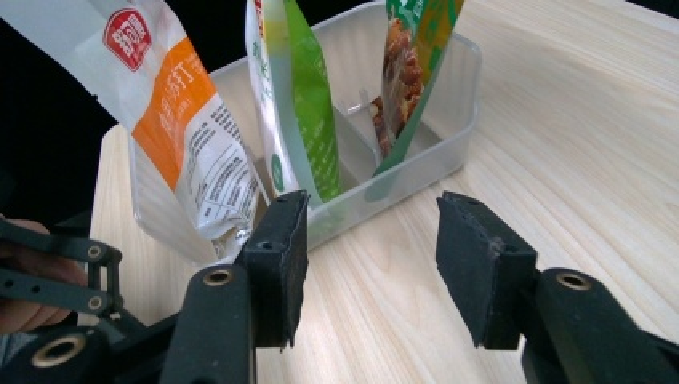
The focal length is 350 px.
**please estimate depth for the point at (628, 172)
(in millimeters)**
245mm.

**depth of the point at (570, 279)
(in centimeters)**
6.7cm.

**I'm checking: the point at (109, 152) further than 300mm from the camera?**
Yes.

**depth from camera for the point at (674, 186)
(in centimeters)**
23.1cm.

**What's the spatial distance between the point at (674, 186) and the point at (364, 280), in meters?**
0.217m.

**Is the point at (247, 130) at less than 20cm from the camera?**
No.

